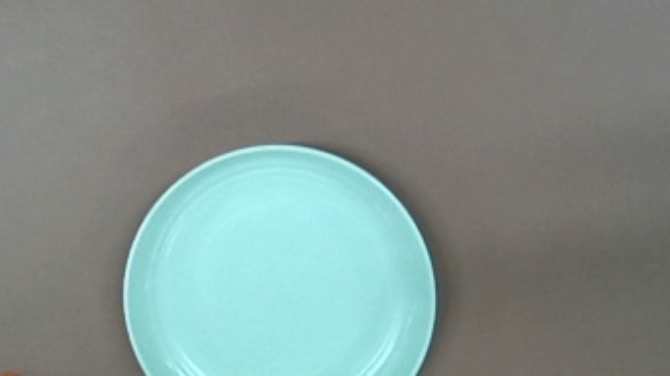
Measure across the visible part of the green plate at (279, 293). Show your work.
Physical size ≈ 19.9 cm
Opposite edges: (124, 298), (434, 298)
Size in pixels = 434 - 124 = 310 px
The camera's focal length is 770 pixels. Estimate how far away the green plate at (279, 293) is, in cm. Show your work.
Distance from the camera = focal length * physical size / size in pixels = 770 * 19.9 / 310 = 49.4 cm
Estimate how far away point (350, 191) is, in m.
0.49
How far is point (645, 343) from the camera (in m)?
0.50
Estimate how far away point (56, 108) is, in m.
0.52
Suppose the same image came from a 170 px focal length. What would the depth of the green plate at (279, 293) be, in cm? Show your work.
Distance from the camera = focal length * physical size / size in pixels = 170 * 19.9 / 310 = 10.9 cm
